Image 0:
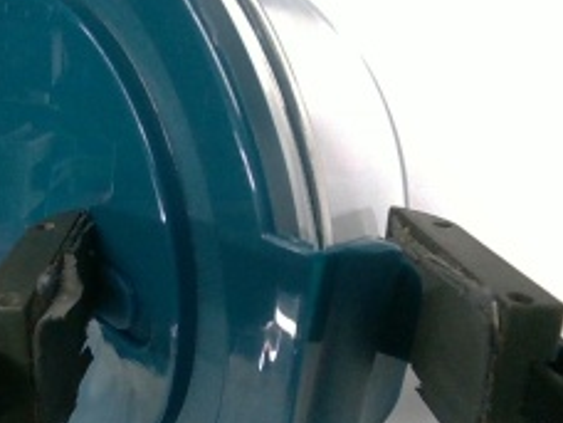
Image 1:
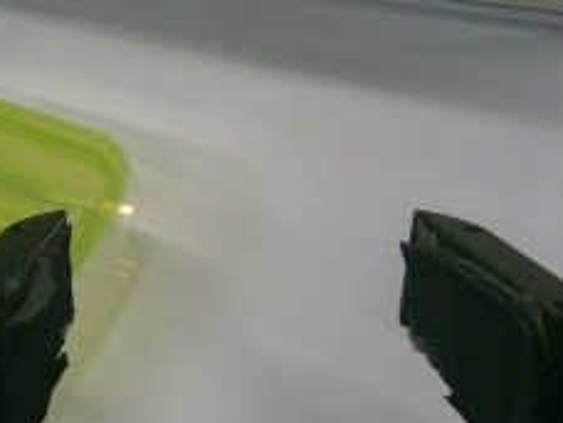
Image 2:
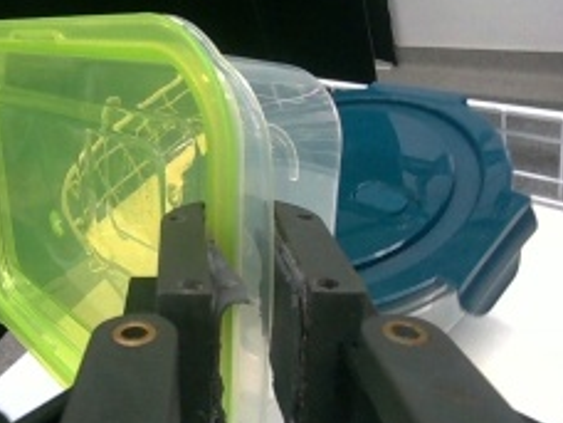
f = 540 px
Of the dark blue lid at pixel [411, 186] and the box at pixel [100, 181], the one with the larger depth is the dark blue lid.
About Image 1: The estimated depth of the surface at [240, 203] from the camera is 20.9 cm.
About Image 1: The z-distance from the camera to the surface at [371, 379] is 17.2 cm.
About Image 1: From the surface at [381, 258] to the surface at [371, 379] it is 4.0 cm.
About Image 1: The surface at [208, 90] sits 24.1 cm from the camera.
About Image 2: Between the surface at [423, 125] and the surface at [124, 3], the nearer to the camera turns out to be the surface at [423, 125].
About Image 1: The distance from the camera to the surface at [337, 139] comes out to 21.5 cm.
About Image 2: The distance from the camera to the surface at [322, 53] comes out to 153.2 cm.
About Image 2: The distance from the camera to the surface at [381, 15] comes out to 198.0 cm.
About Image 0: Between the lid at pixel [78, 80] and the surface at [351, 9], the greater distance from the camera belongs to the surface at [351, 9].
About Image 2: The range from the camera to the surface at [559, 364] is 23.2 cm.
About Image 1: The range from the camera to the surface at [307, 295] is 18.8 cm.
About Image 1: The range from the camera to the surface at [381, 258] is 18.9 cm.
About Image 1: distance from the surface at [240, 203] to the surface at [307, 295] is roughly 4.6 cm
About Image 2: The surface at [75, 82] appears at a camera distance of 14.8 cm.
